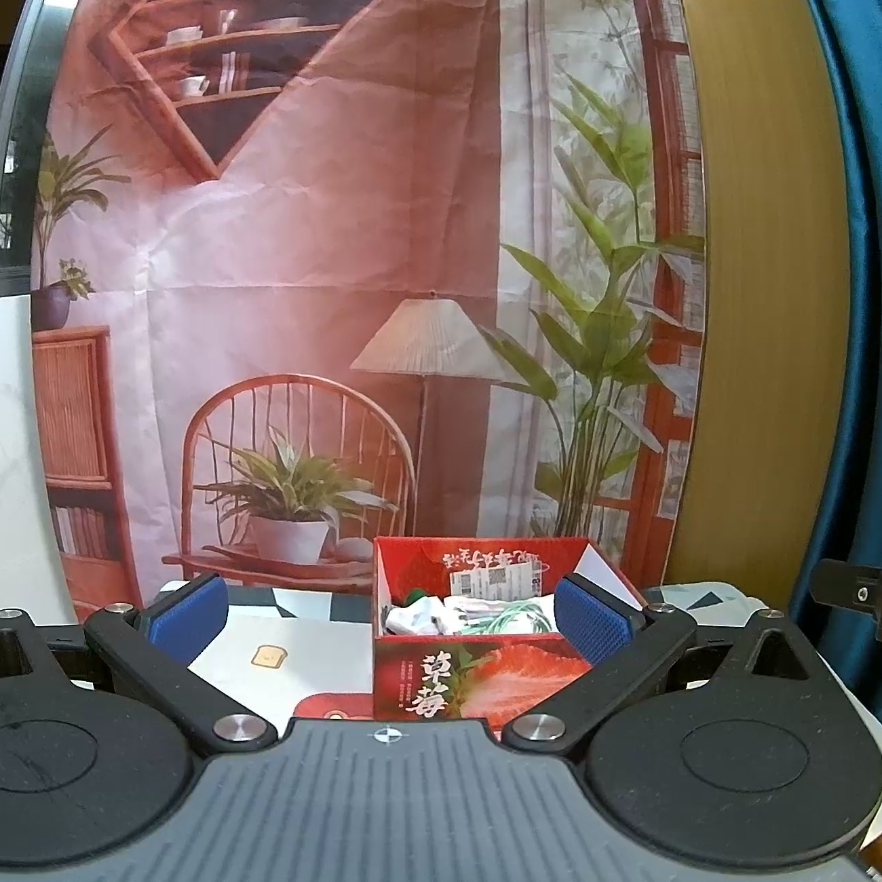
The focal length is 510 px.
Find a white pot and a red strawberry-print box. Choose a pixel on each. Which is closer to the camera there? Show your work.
White pot: at (279, 540), depth ~ 87.4 cm
Red strawberry-print box: at (494, 678), depth ~ 46.9 cm
Compare the depths: 46.9 < 87.4
Closer to the camera: red strawberry-print box
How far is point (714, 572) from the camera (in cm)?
83.0
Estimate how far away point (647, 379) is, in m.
0.781
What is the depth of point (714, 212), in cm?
68.5
